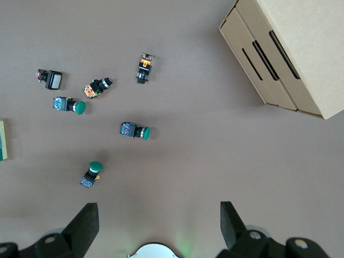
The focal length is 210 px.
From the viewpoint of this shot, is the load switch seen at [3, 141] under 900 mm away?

yes

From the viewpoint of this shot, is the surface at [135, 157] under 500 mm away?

no

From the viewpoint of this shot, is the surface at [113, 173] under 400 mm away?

no

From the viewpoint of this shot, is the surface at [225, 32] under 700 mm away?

yes

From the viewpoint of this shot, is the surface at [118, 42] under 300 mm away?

no

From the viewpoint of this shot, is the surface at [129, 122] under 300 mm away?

no

